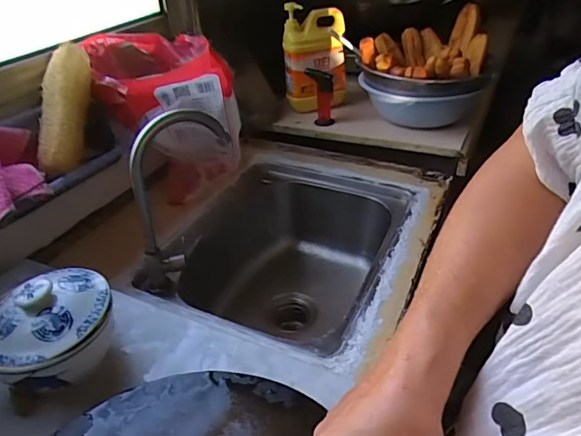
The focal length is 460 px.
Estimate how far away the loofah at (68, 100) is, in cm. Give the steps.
Endpoints: (69, 42), (60, 174)
Physical size ~ 19.7 cm
Apparent size = sqrt((69 - 60)**2 + (174 - 42)**2) = 132 px
Distance from the camera = focal length * physical size / apparent size = 460 * 19.7 / 132 = 68.7 cm
